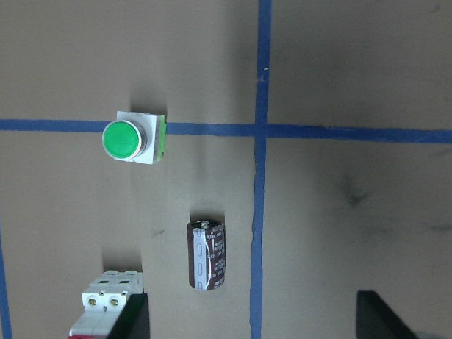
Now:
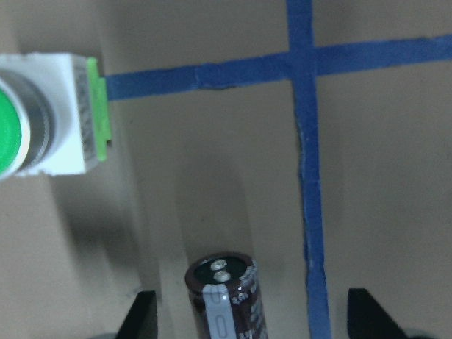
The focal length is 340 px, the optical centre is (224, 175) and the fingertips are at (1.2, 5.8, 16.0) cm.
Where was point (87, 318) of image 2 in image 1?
[133, 243]
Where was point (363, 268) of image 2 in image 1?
[283, 242]
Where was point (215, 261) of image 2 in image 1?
[203, 221]
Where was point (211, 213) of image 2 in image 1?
[206, 197]
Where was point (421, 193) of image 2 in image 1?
[318, 205]
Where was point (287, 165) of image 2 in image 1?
[248, 178]
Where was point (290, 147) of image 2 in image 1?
[250, 169]
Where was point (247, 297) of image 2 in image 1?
[214, 237]
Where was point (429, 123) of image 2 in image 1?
[324, 168]
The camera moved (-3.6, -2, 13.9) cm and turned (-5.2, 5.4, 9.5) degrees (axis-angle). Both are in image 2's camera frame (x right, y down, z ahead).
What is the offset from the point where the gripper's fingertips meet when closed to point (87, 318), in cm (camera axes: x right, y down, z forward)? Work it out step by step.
Same point in image 1: (133, 243)
Lens distortion: small
With the camera's turn undone = (133, 243) rotated by (5.2, -5.4, -9.5) degrees = (110, 230)
Parallax in y = 230 - 318 = -88 px
Pixels from centre = 230 - 175 = 55 px
Depth = (focal length · move down - pixels from centre · move ahead) / parallax = (340 · (-2) - 55 · 13.9) / (-88) = (-680 - 764.5) / (-88) = -1444.5 / (-88) = 16.4 cm
Right of the camera = (x - centre x) · depth / focal length = (87 - 224) · 16.4 / 340 = -6.6 cm
Down from the camera = (y - centre y) · depth / focal length = (318 - 175) · 16.4 / 340 = 6.9 cm
Offset = (right, down, depth) - fingertips = (-6.6, 6.9, 16.4) - (1.2, 5.8, 16.0) = (-7.8, 1.1, 0.4) cm
If I closed now, would that point be between the fingertips? no
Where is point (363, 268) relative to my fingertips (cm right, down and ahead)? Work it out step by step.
Same point in image 1: (283, 242)
Lens distortion: small
With the camera's turn undone = (283, 242) rotated by (5.2, -5.4, -9.5) degrees = (257, 202)
Parallax in x = 257 - 363 = -106 px
Pixels from centre = 257 - 224 = 33 px
Depth = (focal length · move right - pixels from centre · move ahead) / parallax = (340 · (-3.6) - 33 · 13.9) / (-106) = (-1224 - 458.7) / (-106) = -1682.7 / (-106) = 15.9 cm
Right of the camera = (x - centre x) · depth / focal length = (363 - 224) · 15.9 / 340 = 6.5 cm
Down from the camera = (y - centre y) · depth / focal length = (268 - 175) · 15.9 / 340 = 4.3 cm
Offset = (right, down, depth) - fingertips = (6.5, 4.3, 15.9) - (1.2, 5.8, 16.0) = (5.3, -1.5, -0.1) cm
If I closed now, would that point be between the fingertips? no
